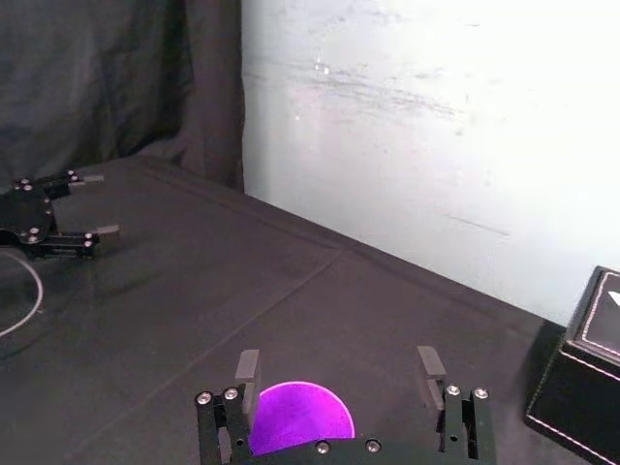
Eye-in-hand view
Which is at less depth: pixel column 75, row 66 or pixel column 68, row 340? Use a full sentence.
The nearer to the camera, of pixel column 75, row 66 and pixel column 68, row 340, is pixel column 68, row 340.
What depth would a depth sensor at the camera report for pixel column 294, row 68? Use a full sentence.
Measured from the camera, pixel column 294, row 68 is 845 millimeters away.
What's the camera depth reading for pixel column 553, row 73? Use a full sentence.
Pixel column 553, row 73 sits 544 millimeters from the camera.
Pixel column 75, row 66 is how far from pixel column 553, row 73? Use a full sentence.
The distance separating pixel column 553, row 73 and pixel column 75, row 66 is roughly 799 millimeters.
